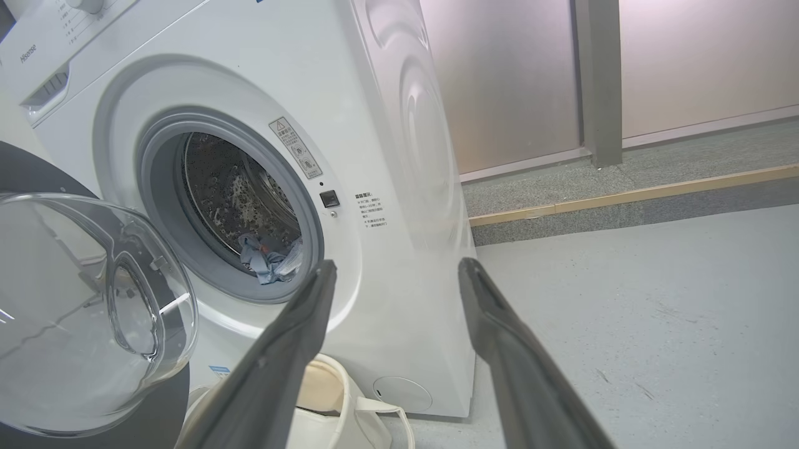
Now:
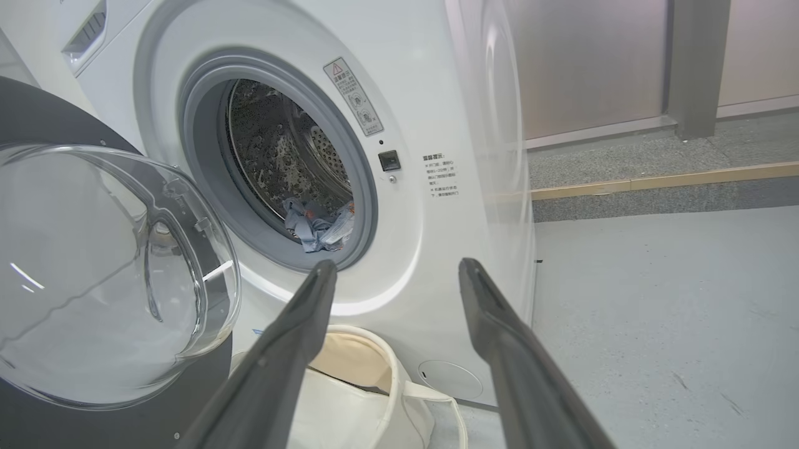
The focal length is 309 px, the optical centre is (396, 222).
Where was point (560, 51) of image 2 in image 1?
[490, 95]
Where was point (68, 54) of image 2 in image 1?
[27, 107]
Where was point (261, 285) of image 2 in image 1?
[216, 319]
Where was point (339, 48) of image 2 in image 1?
[280, 110]
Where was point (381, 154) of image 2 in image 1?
[322, 194]
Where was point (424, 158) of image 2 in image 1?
[357, 196]
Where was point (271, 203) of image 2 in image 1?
[227, 240]
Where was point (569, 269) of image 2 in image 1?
[508, 286]
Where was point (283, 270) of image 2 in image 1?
[238, 302]
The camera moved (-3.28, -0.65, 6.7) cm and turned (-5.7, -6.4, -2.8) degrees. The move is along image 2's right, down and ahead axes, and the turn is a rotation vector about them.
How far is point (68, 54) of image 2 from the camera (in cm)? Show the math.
Same point in image 1: (27, 107)
Lens distortion: too large to triangulate
Depth ≈ 47.8 cm
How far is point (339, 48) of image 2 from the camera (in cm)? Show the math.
Same point in image 1: (280, 110)
Lens distortion: small
With the camera's turn undone = (280, 110) rotated by (5.7, 6.4, 2.8) degrees = (320, 74)
Parallax in y = 74 - 48 = 26 px
Pixels from centre = 74 - 222 = -148 px
Depth = (focal length · move down - pixels from centre · move ahead) / parallax = (309 · (-0.65) - (-148) · 6.7) / 26 = (-200.85 - (-991.6)) / 26 = 790.75 / 26 = 30.4 cm
